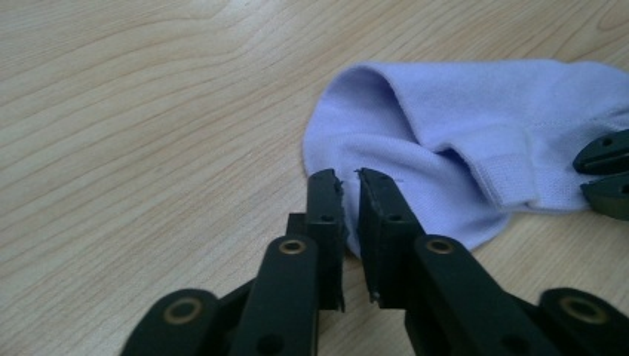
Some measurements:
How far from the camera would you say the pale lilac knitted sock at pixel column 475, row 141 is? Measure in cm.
approx. 9.8 centimetres
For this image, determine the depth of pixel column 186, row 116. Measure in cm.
approx. 12.3 centimetres
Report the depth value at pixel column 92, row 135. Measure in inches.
approx. 4.6 inches
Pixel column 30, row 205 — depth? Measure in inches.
approx. 4.1 inches
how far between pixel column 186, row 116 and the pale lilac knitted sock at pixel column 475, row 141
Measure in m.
approx. 0.102 metres
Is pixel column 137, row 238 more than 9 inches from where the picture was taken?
no
